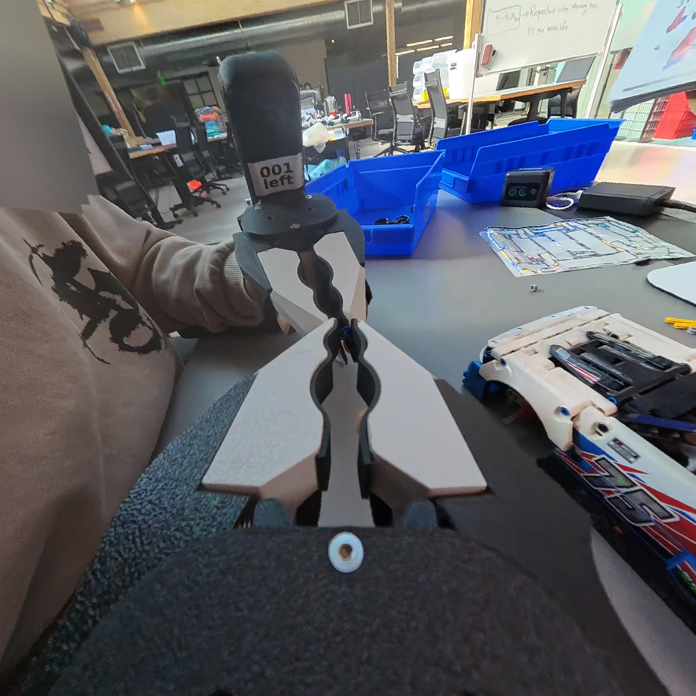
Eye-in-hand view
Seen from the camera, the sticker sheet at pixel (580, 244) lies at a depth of 41 cm.
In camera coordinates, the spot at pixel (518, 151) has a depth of 55 cm.
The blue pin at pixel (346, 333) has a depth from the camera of 13 cm.
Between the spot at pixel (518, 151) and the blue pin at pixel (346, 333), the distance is 64 cm.
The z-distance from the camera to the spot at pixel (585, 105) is 314 cm.
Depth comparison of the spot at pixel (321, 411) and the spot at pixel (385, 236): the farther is the spot at pixel (385, 236).
